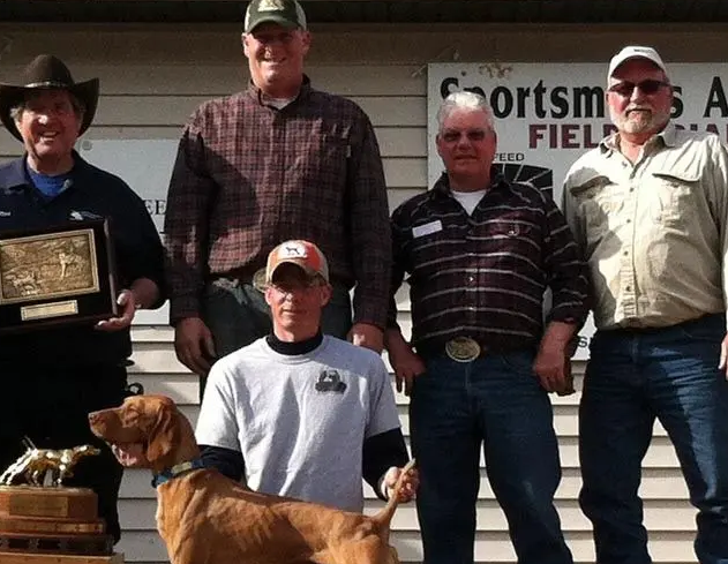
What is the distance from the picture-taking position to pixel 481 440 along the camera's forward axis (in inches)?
192

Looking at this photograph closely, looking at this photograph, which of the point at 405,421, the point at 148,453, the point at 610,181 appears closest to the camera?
the point at 148,453

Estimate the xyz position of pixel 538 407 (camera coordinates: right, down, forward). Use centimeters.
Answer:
(57, 41, 476)

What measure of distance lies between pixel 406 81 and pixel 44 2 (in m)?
1.72

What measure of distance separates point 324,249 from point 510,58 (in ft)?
8.45

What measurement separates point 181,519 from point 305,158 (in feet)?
4.10

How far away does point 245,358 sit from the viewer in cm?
438

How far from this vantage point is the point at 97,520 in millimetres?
4305

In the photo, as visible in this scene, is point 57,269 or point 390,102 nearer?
point 57,269

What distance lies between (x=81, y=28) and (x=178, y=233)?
246 centimetres

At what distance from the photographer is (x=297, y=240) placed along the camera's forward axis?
4.49 m

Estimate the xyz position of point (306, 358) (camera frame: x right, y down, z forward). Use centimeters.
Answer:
(-17, 23, 438)

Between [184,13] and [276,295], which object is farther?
[184,13]

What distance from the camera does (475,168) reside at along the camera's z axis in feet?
15.9

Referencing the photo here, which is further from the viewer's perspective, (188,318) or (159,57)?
(159,57)

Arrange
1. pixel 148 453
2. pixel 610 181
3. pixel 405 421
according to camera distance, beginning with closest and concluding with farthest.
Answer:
pixel 148 453
pixel 610 181
pixel 405 421

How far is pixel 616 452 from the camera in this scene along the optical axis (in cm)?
494

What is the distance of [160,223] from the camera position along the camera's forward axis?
6.68 m

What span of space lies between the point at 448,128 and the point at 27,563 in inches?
77.2

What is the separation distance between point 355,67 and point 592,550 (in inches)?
98.7

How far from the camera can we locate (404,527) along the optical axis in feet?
21.9

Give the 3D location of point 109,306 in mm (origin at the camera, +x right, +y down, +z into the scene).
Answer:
(-820, 77, 4613)

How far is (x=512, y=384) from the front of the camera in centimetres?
474
